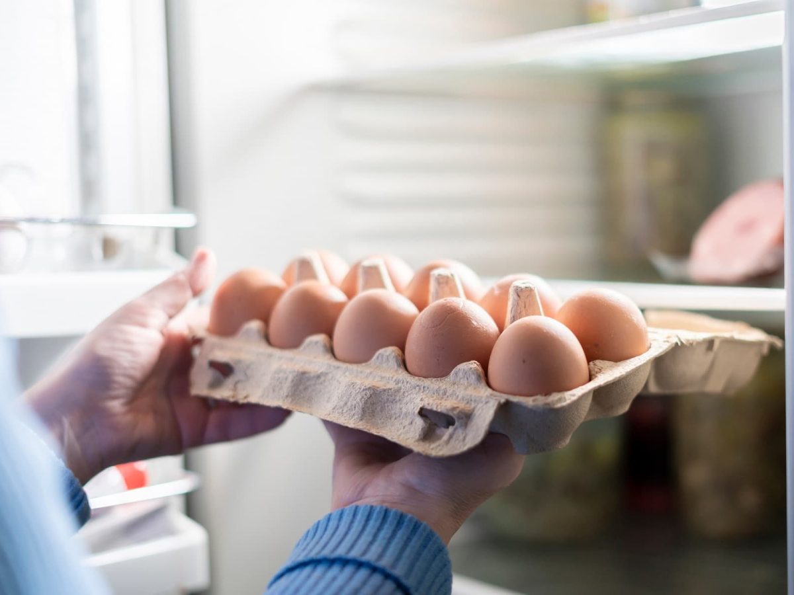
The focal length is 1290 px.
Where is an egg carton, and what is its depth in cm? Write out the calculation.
Pixel: (468, 387)
Edges: (194, 391), (778, 348)
Size in pixels = sqrt((778 - 194)^2 + (391 - 348)^2) = 586 px
Actual size: about 29.5 cm
Depth = focal length * actual size / size in pixels = 1290 * 29.5 / 586 = 64.9 cm
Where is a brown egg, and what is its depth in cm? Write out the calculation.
Pixel: (536, 358)
Edges: (488, 364), (586, 357)
Size in pixels = sqrt((586 - 488)^2 + (364 - 357)^2) = 98 px
Actual size: about 4.5 cm
Depth = focal length * actual size / size in pixels = 1290 * 4.5 / 98 = 59.2 cm
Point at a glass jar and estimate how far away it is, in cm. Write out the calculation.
Pixel: (733, 456)
Edges: (718, 537), (771, 353)
Size in pixels = sqrt((771 - 718)^2 + (537 - 353)^2) = 191 px
Actual size: about 14.5 cm
Depth = focal length * actual size / size in pixels = 1290 * 14.5 / 191 = 97.9 cm
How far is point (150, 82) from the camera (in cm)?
90.5
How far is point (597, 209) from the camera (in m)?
1.187
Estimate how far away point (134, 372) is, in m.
0.784
